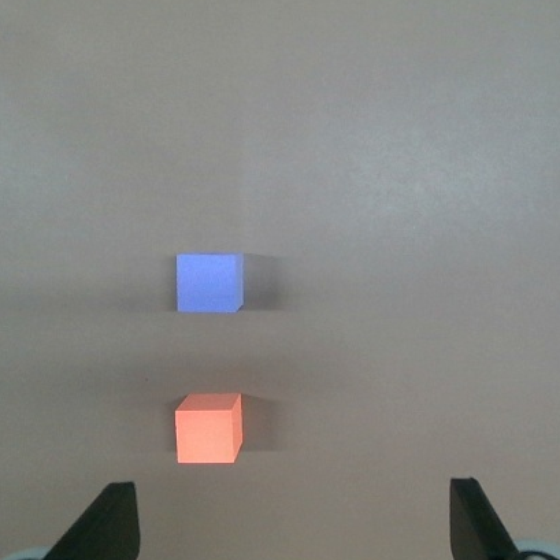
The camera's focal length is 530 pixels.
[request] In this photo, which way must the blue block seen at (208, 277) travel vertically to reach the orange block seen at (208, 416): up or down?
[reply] Down
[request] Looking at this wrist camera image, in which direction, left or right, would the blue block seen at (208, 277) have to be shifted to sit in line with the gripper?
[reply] Right
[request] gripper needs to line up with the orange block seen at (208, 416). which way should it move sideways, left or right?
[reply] Left
